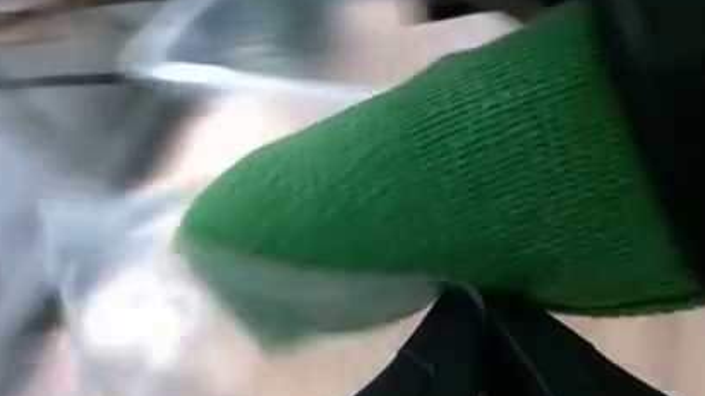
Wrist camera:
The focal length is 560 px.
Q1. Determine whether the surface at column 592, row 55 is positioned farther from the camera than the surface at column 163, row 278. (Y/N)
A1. N

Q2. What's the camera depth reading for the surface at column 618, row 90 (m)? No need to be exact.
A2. Somewhere near 0.08 meters.

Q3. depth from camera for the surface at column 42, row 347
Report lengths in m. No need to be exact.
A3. I'd estimate 0.52 meters.

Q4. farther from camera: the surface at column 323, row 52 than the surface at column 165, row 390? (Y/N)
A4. Y

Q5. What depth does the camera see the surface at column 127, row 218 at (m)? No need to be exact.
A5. It's 0.58 meters away.

